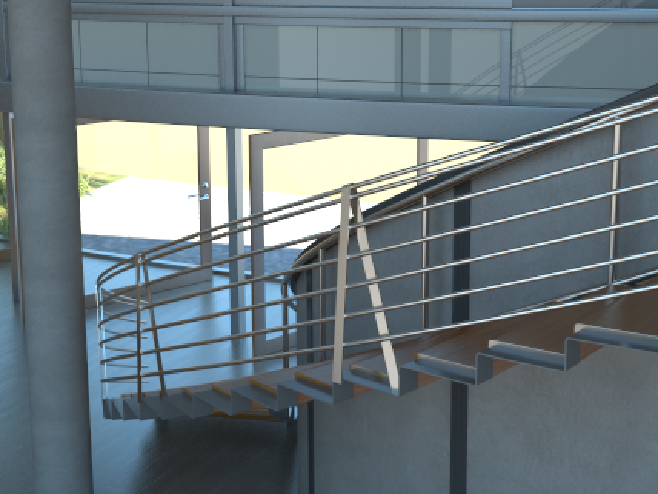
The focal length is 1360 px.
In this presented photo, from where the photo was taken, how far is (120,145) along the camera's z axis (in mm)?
13367

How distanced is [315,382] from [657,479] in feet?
5.25

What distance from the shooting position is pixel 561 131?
238 inches

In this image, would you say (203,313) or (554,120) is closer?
(554,120)

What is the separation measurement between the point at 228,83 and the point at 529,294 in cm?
613

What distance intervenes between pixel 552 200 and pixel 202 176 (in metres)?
8.29

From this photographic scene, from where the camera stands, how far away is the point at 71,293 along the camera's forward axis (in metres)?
8.42

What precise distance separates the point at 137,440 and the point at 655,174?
5.40m

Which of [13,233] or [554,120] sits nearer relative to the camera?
[554,120]

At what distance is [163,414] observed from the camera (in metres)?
6.74

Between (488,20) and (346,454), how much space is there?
14.7ft

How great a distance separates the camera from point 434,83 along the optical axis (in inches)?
446

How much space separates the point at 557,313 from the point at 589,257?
0.78m

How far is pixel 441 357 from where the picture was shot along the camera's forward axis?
527cm

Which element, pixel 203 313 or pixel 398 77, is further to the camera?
pixel 203 313

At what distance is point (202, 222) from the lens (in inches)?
560

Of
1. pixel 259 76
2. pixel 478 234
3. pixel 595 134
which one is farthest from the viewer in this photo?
pixel 259 76

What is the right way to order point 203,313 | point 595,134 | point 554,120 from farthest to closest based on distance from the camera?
1. point 203,313
2. point 554,120
3. point 595,134

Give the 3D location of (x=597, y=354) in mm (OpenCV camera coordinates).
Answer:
(1195, 479, 6176)

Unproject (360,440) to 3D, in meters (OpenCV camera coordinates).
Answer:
(0.17, 1.08, 7.70)

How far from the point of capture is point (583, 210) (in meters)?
6.08

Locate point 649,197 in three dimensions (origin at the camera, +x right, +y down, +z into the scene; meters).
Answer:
(1.36, -0.21, 5.86)

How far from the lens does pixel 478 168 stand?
249 inches
